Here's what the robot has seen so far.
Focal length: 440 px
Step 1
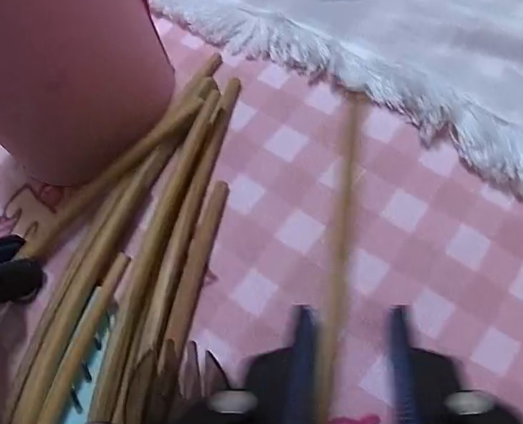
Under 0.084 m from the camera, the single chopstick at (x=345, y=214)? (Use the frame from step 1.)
no
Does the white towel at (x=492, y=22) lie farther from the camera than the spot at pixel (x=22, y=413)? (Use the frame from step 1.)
yes
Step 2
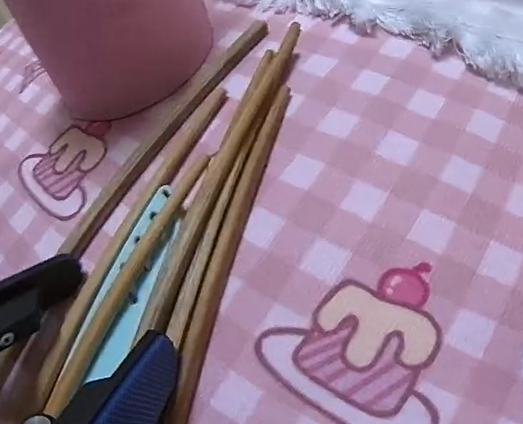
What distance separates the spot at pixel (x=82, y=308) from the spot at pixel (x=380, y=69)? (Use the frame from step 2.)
about 0.143 m
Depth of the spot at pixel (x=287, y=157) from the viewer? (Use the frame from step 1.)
about 0.152 m
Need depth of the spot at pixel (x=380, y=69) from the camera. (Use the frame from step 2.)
about 0.166 m
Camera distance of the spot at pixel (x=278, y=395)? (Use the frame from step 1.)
about 0.084 m
